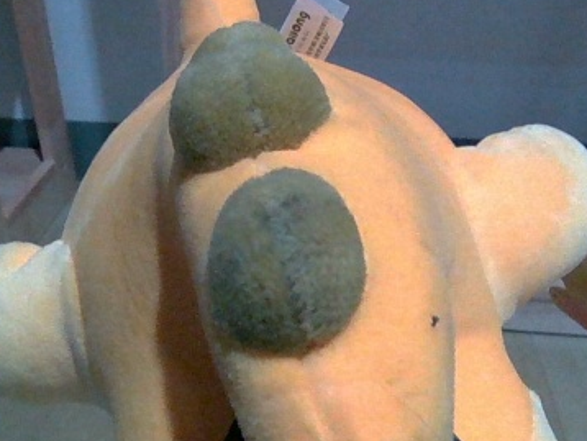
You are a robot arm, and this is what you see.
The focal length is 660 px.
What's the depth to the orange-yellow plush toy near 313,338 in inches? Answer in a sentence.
The distance from the camera to the orange-yellow plush toy near 313,338 is 2.7 inches.
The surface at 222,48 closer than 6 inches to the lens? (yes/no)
Yes
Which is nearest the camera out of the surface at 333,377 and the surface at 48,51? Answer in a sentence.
Comparing how far the surface at 333,377 and the surface at 48,51 are from the camera, the nearer is the surface at 333,377.
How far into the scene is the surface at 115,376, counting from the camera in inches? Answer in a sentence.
The scene depth at the surface at 115,376 is 5.0 inches.
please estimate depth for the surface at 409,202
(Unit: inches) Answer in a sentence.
The camera sees the surface at 409,202 at a depth of 3.2 inches.
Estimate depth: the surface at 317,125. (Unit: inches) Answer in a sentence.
The image puts the surface at 317,125 at a depth of 3.1 inches.
